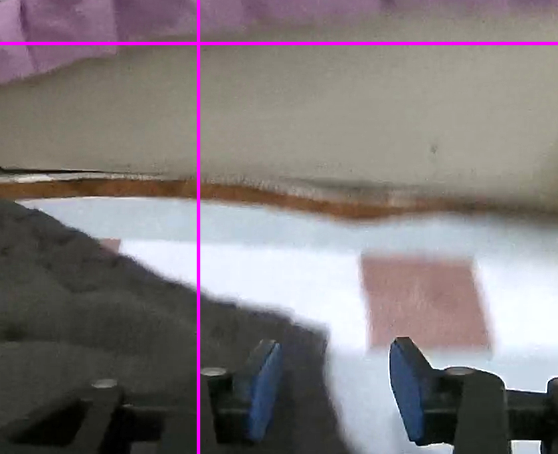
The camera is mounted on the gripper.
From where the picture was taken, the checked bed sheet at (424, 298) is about 23.6 cm away.
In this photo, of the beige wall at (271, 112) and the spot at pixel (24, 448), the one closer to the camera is the spot at pixel (24, 448).
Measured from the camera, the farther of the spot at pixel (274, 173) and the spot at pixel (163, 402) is the spot at pixel (274, 173).
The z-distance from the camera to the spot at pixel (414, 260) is 25.4 cm.
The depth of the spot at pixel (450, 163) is 30.8 cm.
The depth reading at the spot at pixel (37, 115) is 29.4 cm.
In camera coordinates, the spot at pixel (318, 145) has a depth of 30.6 cm.
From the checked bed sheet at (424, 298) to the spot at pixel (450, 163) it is 11.3 cm.
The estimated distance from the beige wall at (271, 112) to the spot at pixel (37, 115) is 15.6 cm.
